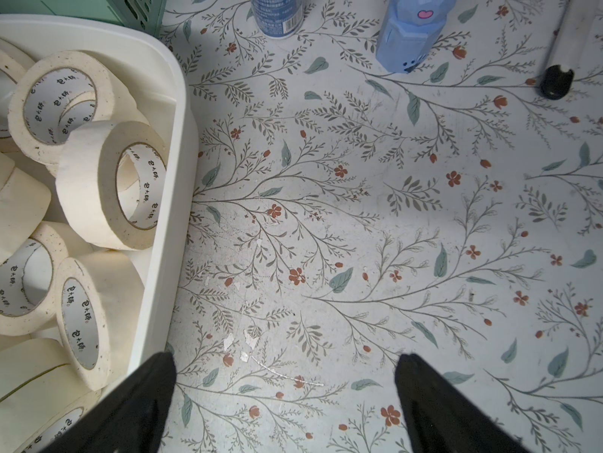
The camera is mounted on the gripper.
From the camera's view, which way should the gripper move to reach the tape roll at (99, 299): right or left?
Options: left | right
-> left
When handing tools across in bottom-to-top image order, which of the tape roll at (99, 299) or the topmost roll at (46, 112) passes over first?
Options: the topmost roll | the tape roll
-> the tape roll
